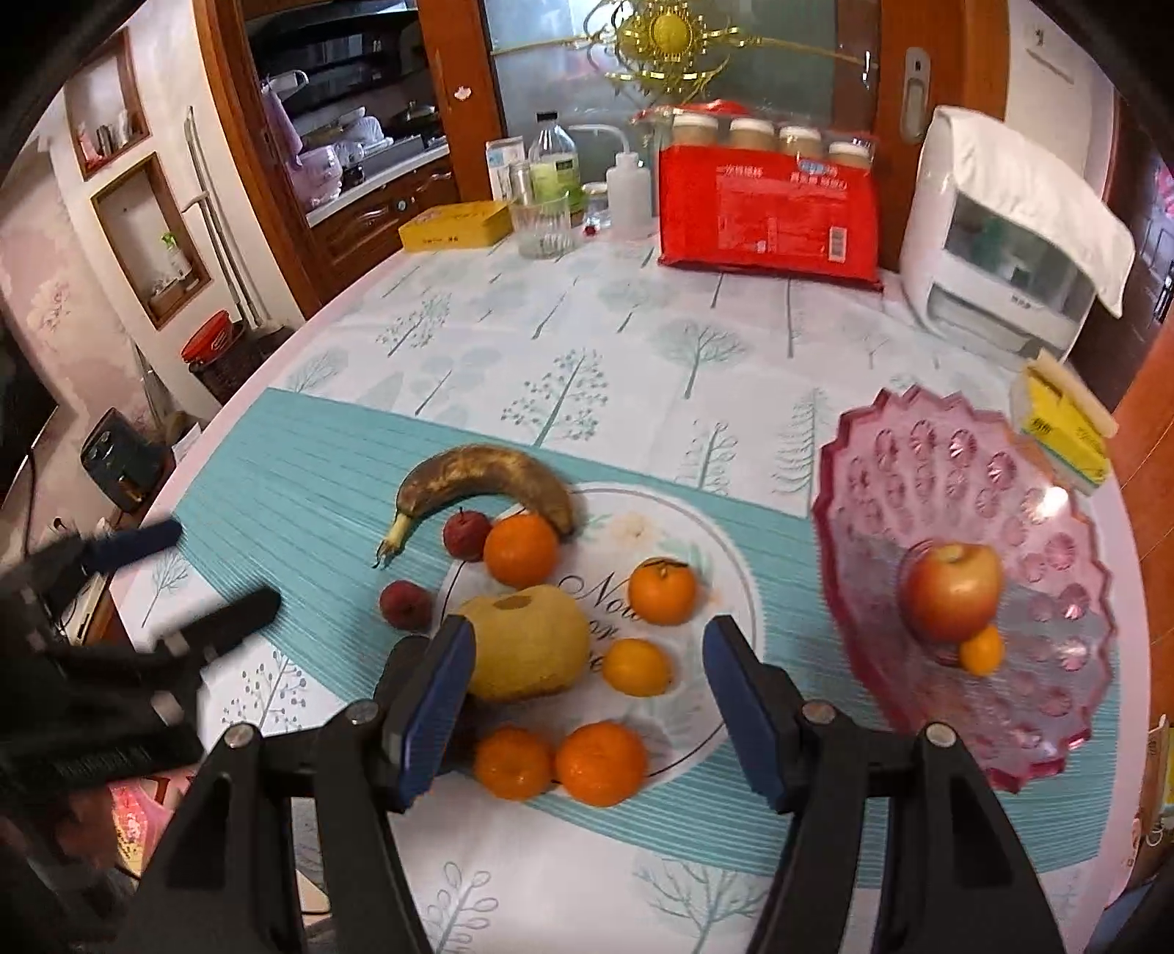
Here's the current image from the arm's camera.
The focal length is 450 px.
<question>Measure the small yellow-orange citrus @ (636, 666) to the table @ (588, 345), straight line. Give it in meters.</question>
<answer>approx 0.307 m</answer>
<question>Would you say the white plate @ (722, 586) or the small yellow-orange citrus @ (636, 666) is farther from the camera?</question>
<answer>the white plate</answer>
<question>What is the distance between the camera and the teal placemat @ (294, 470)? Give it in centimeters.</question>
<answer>Somewhere near 36.2 cm.</answer>
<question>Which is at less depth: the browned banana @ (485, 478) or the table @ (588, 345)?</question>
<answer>The browned banana is nearer the lens.</answer>
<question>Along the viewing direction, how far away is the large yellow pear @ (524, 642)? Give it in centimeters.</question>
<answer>It's roughly 19.6 cm from the lens.</answer>
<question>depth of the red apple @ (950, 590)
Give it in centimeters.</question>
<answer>That's 18.3 cm.</answer>
